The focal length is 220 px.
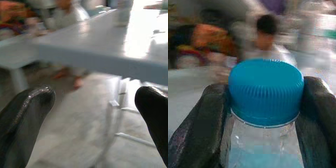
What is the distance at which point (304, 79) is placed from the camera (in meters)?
0.088

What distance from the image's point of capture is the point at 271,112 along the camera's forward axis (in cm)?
8.0

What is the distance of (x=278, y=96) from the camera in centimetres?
7.7

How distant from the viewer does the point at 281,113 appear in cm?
8.1

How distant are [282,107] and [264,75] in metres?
0.015

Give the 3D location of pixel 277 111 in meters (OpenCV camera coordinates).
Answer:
(0.009, 0.010, 0.080)

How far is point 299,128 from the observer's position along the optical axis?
3.51 inches

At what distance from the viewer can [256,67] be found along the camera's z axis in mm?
92

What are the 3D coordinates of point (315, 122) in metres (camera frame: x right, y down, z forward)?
(0.020, 0.012, 0.071)

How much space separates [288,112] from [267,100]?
0.033 feet

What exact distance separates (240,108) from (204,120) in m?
0.020

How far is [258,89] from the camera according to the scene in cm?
7.8

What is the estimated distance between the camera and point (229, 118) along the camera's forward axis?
0.080 meters

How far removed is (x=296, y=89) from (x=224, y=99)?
2.7 centimetres

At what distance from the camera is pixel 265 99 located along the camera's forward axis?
0.078m

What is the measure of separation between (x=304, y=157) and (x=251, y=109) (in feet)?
0.092

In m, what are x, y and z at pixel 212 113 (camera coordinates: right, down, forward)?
(-0.012, 0.009, 0.068)
